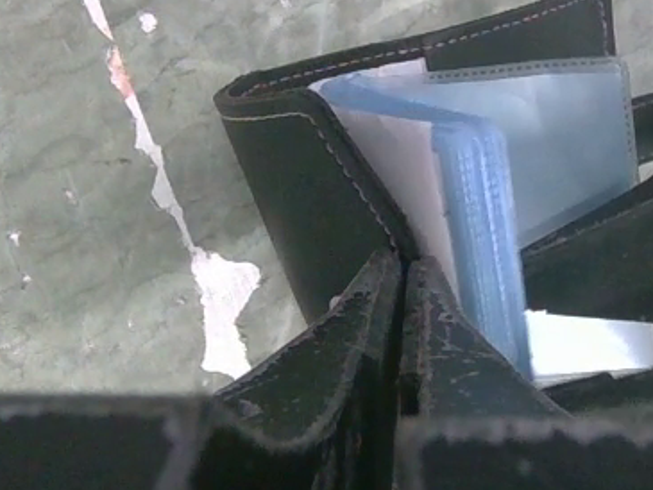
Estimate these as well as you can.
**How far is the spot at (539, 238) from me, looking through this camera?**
About 16.4 cm

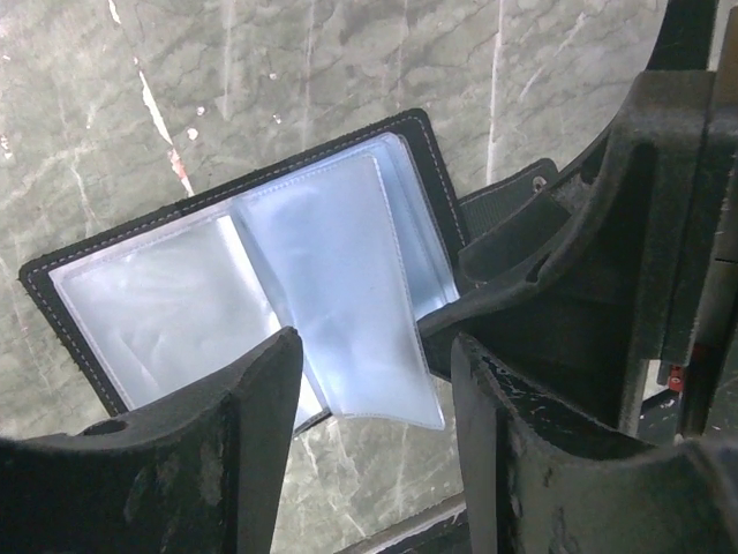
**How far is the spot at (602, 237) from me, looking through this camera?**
About 9.1 cm

